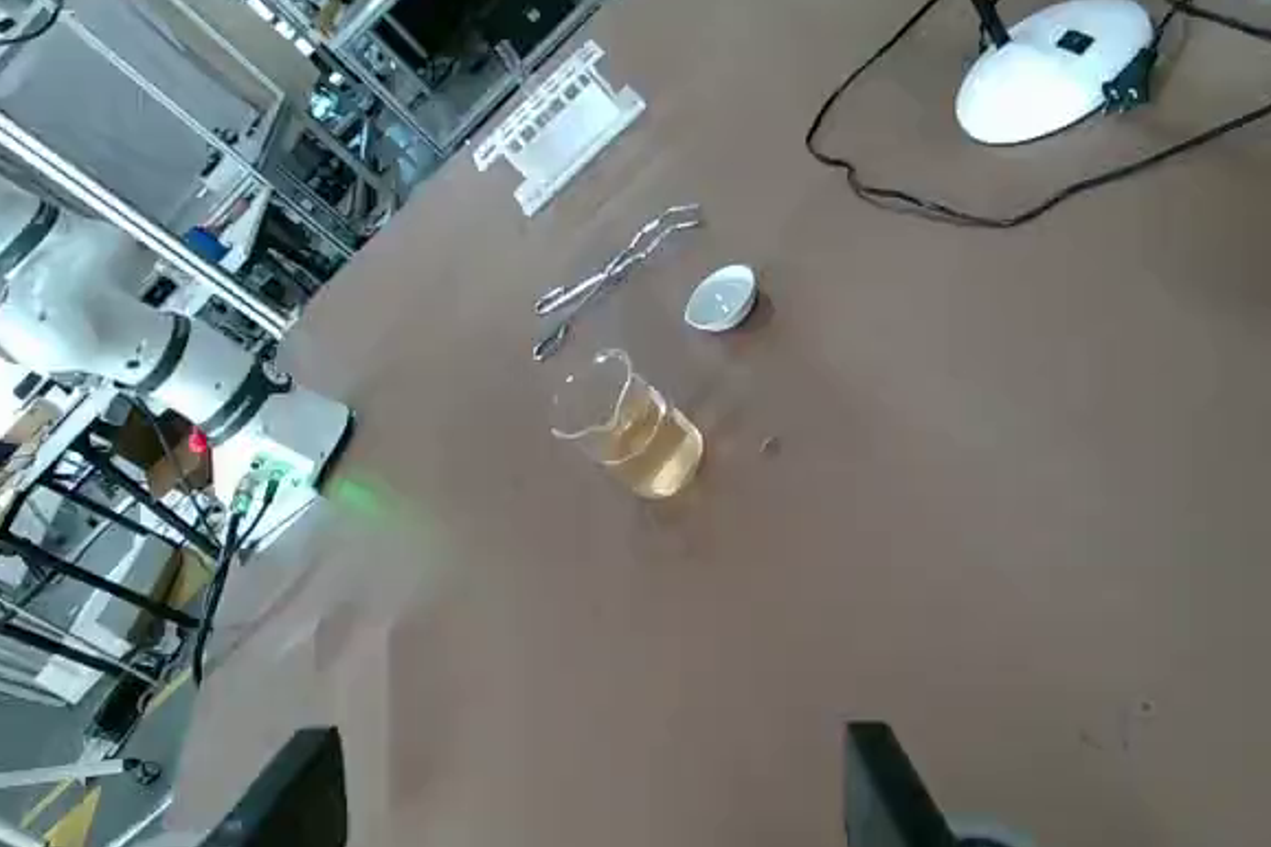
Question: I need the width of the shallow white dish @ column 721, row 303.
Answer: approximately 6.5 centimetres

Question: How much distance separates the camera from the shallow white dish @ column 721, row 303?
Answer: approximately 71.7 centimetres

